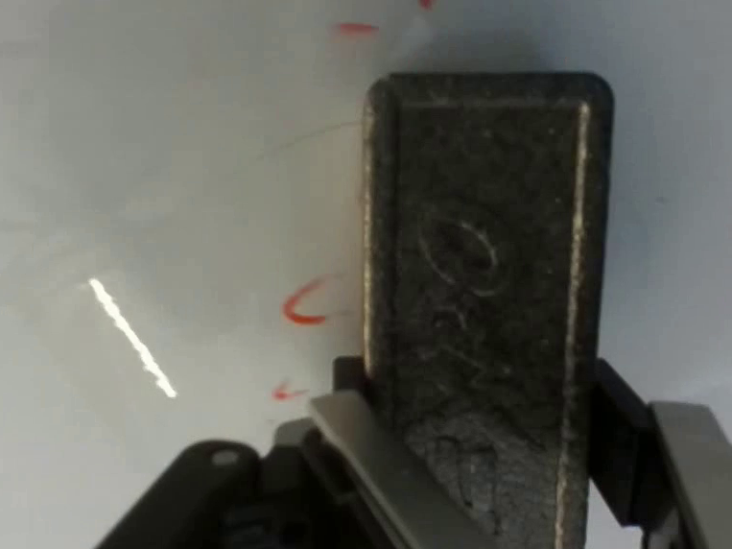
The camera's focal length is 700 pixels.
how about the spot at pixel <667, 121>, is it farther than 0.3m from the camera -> no
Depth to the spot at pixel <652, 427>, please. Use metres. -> The spot at pixel <652, 427> appears at a camera distance of 0.133m.
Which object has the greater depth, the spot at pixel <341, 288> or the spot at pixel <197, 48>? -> Of the pair the spot at pixel <341, 288> and the spot at pixel <197, 48>, the one farther out is the spot at pixel <341, 288>.
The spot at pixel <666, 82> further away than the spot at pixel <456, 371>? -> yes
